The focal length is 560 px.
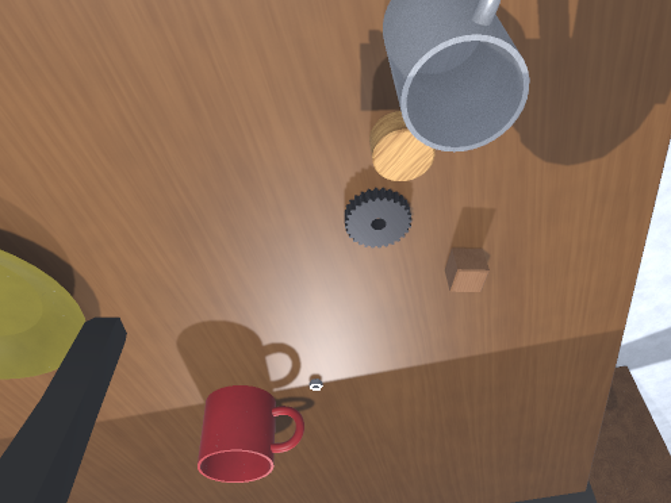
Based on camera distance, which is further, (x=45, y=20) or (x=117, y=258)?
(x=117, y=258)

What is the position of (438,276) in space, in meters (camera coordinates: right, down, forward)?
(0.098, 0.023, 0.521)

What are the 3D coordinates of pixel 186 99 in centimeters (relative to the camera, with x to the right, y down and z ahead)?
(-10.1, -10.3, 38.3)

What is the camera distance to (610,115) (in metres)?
0.40

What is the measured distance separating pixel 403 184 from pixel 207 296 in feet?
0.71

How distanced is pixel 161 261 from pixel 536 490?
74.3 centimetres

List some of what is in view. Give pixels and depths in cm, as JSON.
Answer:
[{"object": "block", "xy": [467, 269], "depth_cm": 47.5}, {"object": "nut", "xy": [315, 384], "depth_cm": 63.0}, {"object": "cylinder", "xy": [398, 149], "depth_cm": 38.7}, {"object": "gear", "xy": [378, 218], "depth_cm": 44.8}, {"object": "mug", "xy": [464, 73], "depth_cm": 35.8}]

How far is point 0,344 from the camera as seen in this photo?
0.55 meters

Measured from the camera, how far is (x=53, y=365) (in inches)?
21.69

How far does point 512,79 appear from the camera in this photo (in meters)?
0.30

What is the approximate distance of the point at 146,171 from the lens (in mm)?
423

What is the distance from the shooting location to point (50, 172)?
16.55 inches

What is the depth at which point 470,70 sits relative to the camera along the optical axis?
355 millimetres

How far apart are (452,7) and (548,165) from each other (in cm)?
19.1

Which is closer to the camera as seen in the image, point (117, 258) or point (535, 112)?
point (535, 112)

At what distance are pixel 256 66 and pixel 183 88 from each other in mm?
52

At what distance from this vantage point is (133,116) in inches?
15.39
